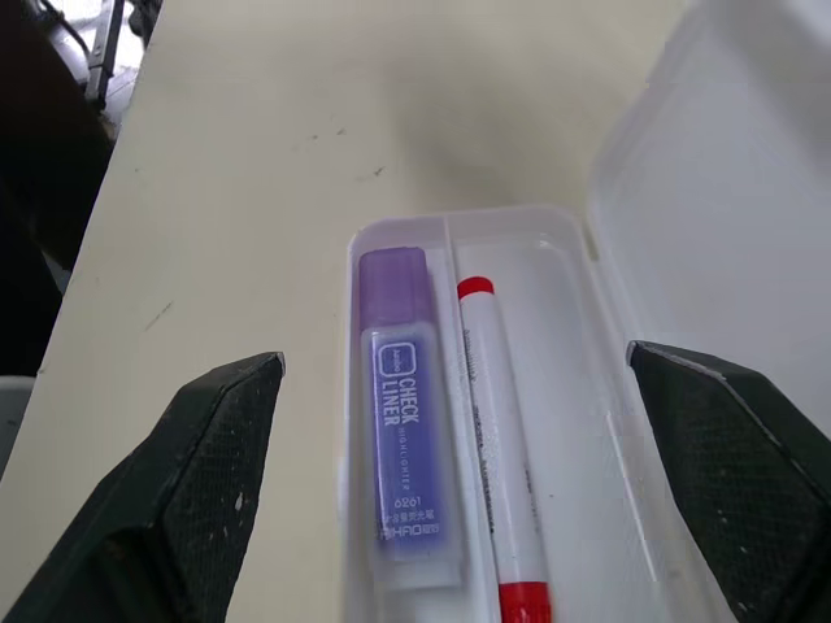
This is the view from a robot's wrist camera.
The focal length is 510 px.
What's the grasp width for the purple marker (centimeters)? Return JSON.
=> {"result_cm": 2.5}
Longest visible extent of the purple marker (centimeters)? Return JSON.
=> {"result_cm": 11.4}
